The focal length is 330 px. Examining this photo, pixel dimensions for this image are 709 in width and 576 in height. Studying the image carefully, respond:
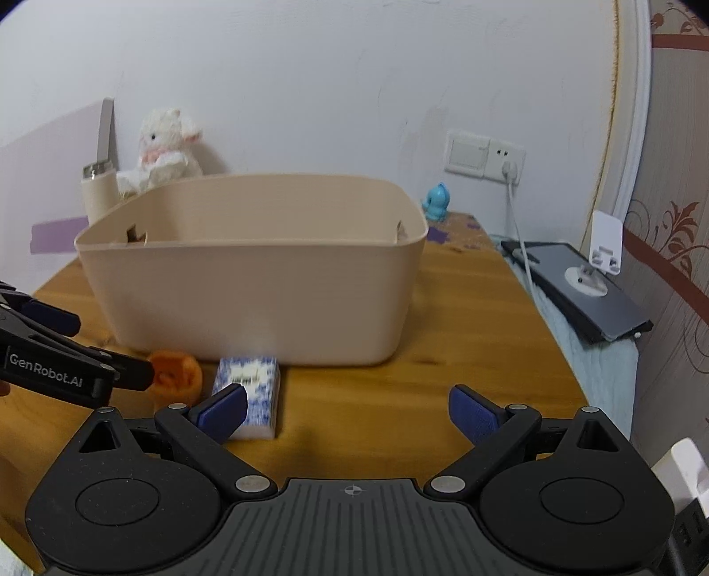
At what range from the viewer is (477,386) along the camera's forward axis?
27.1 cm

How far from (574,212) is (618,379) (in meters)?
0.428

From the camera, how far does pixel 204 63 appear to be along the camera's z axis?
506 mm

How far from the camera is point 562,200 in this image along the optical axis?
63.6cm

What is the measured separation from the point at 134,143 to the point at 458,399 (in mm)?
874

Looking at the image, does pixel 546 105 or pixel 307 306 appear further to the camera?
pixel 546 105

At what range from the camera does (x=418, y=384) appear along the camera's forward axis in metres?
0.271

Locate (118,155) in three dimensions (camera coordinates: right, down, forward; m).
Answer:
(-0.598, -0.399, 0.620)

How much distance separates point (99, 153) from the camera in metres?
0.555

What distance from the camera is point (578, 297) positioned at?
493 mm

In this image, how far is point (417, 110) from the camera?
22.31 inches

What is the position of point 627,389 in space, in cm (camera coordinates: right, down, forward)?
(49.7, 14.0, 43.1)

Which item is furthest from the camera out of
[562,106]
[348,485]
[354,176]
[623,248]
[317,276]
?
[623,248]

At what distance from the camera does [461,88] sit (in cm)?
52.7

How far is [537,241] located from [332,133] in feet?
1.768

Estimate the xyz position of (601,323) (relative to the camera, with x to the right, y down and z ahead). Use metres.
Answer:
(0.418, 0.019, 0.439)

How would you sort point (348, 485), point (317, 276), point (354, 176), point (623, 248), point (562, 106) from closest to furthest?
1. point (348, 485)
2. point (317, 276)
3. point (354, 176)
4. point (562, 106)
5. point (623, 248)

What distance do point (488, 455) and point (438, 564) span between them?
0.116ft

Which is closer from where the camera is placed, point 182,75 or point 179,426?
point 179,426

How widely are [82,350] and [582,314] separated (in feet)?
2.033

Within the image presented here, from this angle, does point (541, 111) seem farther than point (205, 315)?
Yes

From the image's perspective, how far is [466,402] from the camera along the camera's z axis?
11.6 centimetres

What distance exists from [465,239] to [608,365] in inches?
13.62
